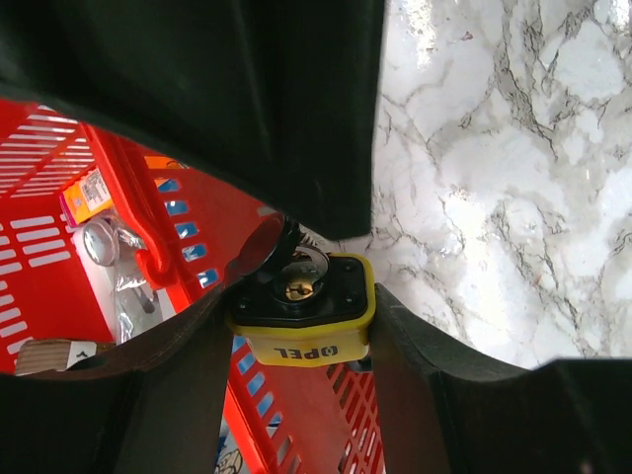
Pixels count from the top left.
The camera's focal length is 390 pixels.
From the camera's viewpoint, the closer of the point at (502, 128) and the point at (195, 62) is the point at (195, 62).
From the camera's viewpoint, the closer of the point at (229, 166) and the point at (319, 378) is the point at (229, 166).
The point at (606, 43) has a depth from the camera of 28.4cm.
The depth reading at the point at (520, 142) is 32.5cm.
